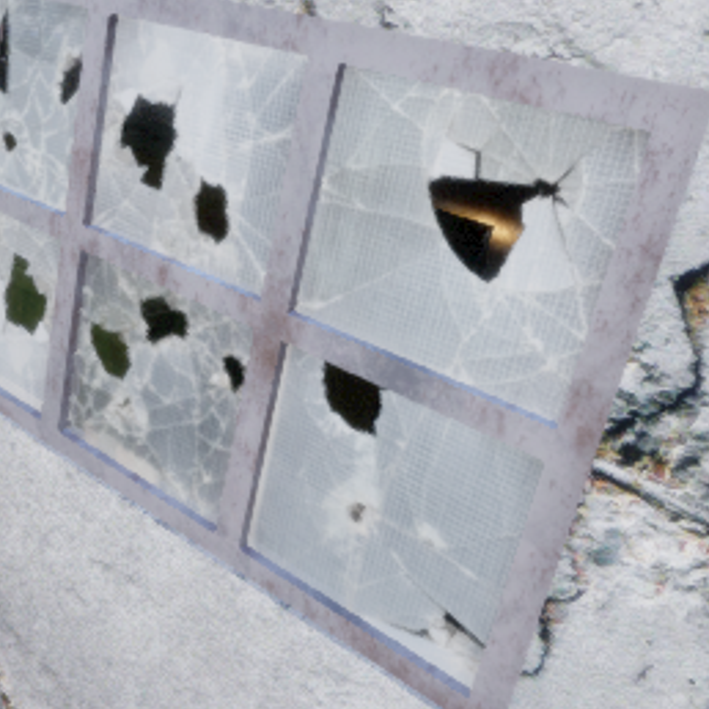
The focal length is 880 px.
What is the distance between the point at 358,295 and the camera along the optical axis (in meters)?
9.46

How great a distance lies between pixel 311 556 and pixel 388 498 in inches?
65.0

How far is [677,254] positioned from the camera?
2.88 m

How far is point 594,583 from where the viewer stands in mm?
3274

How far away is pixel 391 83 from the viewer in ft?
50.4

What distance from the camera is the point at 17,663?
5.28 metres

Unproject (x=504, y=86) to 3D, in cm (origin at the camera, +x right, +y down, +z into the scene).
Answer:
(50, -93, 306)

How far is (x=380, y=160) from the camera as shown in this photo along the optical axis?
48.2 ft

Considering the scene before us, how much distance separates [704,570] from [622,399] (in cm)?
58

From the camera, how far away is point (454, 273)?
33.4ft

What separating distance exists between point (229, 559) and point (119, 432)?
7.05ft

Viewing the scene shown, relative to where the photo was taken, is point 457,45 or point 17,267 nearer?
point 457,45

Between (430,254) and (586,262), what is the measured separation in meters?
4.55

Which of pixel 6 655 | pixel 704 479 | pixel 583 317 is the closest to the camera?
pixel 704 479

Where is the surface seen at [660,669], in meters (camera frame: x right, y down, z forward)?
(0.98, 1.02, 3.23)

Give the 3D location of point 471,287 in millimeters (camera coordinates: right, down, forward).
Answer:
(1321, -849, 10804)

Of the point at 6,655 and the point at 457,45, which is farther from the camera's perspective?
the point at 6,655

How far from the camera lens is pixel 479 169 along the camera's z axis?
554 inches

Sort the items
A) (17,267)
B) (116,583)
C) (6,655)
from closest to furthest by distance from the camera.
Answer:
(116,583) < (6,655) < (17,267)

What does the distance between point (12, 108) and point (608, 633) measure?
20.3 meters

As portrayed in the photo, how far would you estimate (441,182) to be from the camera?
559 inches

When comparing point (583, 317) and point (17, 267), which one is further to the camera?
point (583, 317)

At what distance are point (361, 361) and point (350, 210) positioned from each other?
6578 mm
